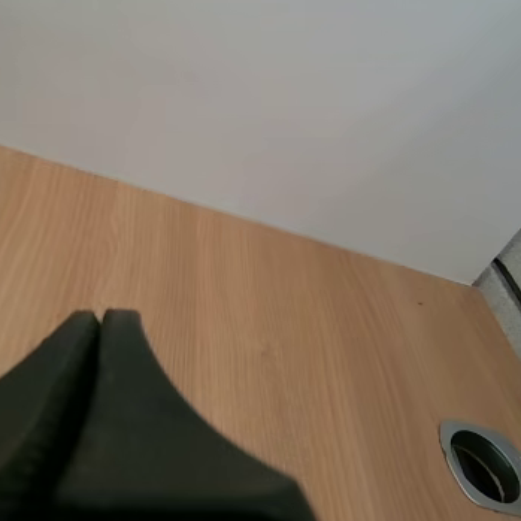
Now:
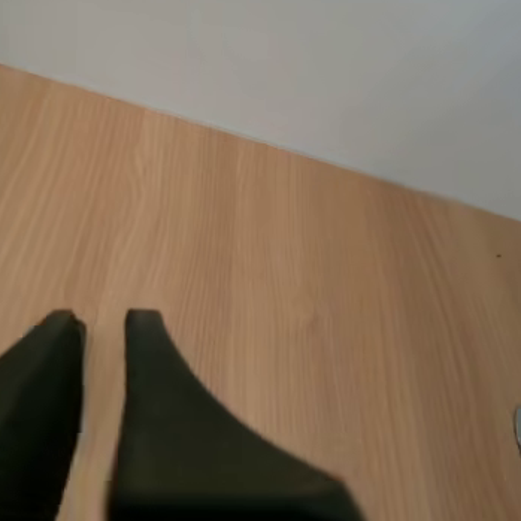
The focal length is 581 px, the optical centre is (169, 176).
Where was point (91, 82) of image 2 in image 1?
[72, 159]
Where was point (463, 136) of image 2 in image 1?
[381, 201]
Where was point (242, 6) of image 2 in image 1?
[198, 95]
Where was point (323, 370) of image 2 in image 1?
[276, 390]
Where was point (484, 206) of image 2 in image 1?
[406, 264]
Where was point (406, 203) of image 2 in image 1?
[341, 260]
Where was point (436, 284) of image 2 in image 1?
[369, 324]
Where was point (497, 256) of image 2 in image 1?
[419, 303]
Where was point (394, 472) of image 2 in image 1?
[340, 471]
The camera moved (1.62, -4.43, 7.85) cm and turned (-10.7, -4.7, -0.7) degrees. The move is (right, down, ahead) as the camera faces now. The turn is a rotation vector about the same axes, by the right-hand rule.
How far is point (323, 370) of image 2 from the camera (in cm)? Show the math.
Same point in image 1: (276, 390)
Lens distortion: small
Without the rotation = (276, 390) rotated by (10.7, 4.7, 0.7) degrees = (318, 278)
Shift in y = 278 - 370 = -92 px
Pixels from centre = 278 - 176 = 102 px
Depth = (focal length · move down - pixels from centre · move ahead) / shift = (581 · (-4.43) - 102 · 7.85) / (-92) = (-2573.83 - 800.7) / (-92) = -3374.53 / (-92) = 36.7 cm
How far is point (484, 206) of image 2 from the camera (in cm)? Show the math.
Same point in image 1: (406, 264)
Lens distortion: small
Without the rotation = (406, 264) rotated by (10.7, 4.7, 0.7) degrees = (460, 159)
Shift in y = 159 - 206 = -47 px
Pixels from centre = 159 - 176 = -17 px
Depth = (focal length · move down - pixels from centre · move ahead) / shift = (581 · (-4.43) - (-17) · 7.85) / (-47) = (-2573.83 - (-133.45)) / (-47) = -2440.38 / (-47) = 51.9 cm
